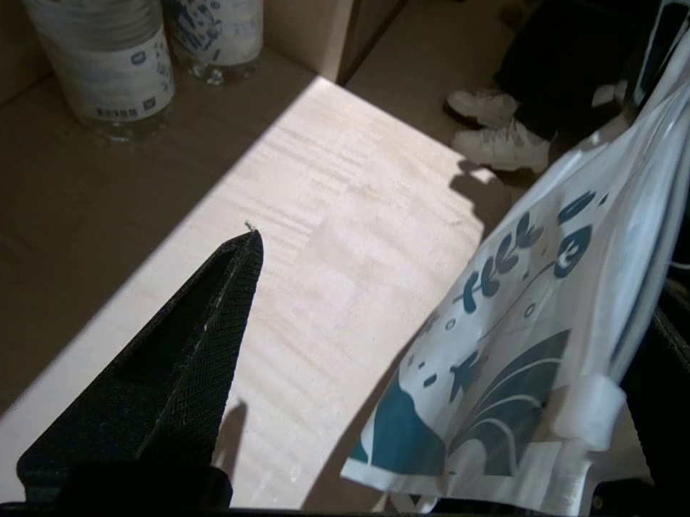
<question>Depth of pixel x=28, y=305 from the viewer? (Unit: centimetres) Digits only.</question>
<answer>28.6</answer>
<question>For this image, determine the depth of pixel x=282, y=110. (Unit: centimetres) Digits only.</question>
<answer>39.2</answer>
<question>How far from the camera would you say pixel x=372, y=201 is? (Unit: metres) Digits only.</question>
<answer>0.366</answer>
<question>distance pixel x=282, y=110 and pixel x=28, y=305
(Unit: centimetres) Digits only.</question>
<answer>22.5</answer>
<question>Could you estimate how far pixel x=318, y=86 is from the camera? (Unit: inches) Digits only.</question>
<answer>16.2</answer>
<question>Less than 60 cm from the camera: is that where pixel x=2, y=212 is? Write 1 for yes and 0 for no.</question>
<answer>1</answer>
